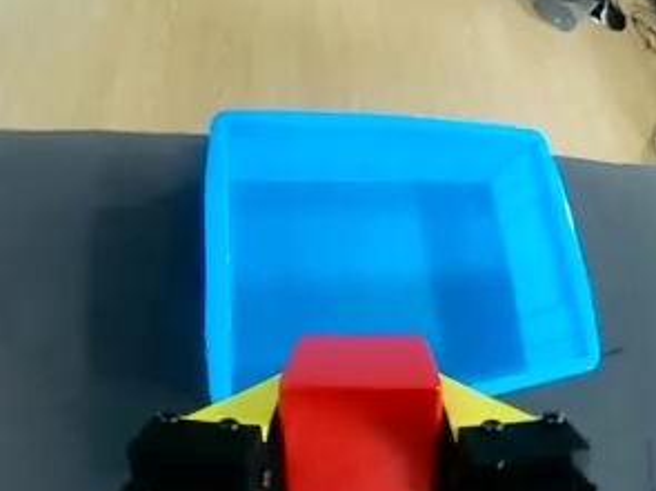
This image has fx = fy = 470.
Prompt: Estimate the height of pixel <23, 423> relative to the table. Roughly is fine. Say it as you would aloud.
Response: zero millimetres

